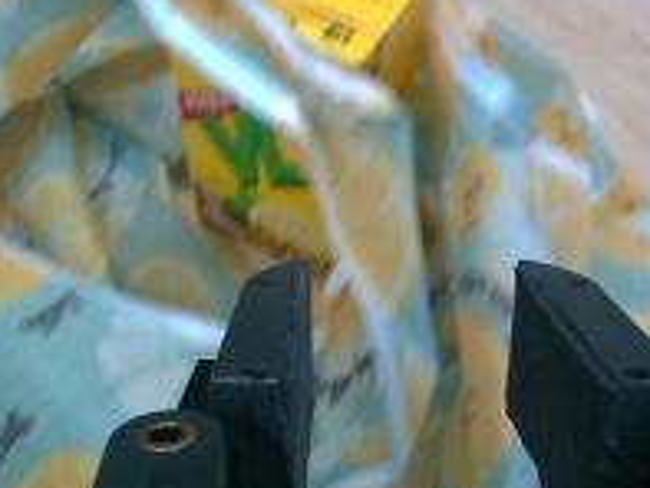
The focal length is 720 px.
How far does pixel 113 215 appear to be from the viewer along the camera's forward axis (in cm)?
26.2

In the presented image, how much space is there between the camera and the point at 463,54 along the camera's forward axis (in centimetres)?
19.6

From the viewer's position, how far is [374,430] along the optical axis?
164 mm

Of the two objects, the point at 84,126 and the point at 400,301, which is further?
the point at 84,126

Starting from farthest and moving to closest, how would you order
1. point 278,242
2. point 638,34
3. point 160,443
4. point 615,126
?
point 638,34 > point 615,126 > point 278,242 > point 160,443

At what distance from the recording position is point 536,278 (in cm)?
9.6

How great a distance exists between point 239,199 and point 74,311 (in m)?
0.076

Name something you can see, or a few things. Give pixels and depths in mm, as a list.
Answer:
- folds [315,28]: 181 mm

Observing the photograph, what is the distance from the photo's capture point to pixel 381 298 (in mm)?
165

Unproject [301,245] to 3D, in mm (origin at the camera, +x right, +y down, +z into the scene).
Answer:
(-7, 1, 240)

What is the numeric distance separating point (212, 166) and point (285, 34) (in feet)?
0.231

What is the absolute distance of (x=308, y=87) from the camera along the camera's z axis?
175 mm

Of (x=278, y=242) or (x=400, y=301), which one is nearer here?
(x=400, y=301)

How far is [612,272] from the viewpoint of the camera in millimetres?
216

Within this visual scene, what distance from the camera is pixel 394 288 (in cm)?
16.6

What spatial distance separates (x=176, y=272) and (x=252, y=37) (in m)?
0.090

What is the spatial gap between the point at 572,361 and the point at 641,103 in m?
0.281

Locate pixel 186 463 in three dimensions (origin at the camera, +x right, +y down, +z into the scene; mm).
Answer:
(-12, 20, 64)
